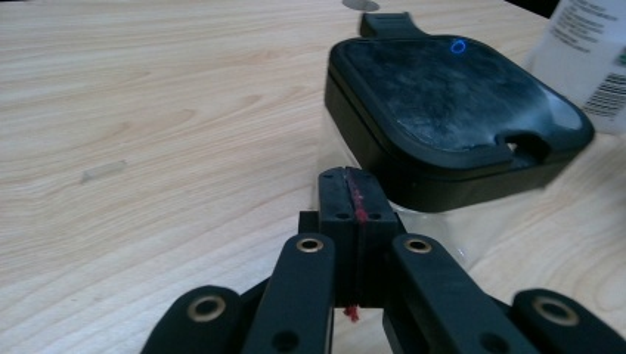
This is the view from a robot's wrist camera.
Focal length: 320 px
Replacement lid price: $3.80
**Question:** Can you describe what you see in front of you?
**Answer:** My black gripper is closed above a light wood-grain table. Just beyond it is a container with a black lid and a clear lower part, with a small blue mark on the lid. A whitish item with printed text and a barcode is partly visible at the upper right.

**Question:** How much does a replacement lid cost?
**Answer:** $3.80

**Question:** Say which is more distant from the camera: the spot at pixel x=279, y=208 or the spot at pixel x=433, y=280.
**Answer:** spot at pixel x=279, y=208

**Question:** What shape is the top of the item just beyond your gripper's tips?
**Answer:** Square with rounded corners

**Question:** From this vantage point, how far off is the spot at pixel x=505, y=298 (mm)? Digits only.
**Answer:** 149

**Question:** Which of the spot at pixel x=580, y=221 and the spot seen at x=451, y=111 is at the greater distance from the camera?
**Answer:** spot at pixel x=580, y=221

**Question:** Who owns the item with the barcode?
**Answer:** I can't tell from the photo.

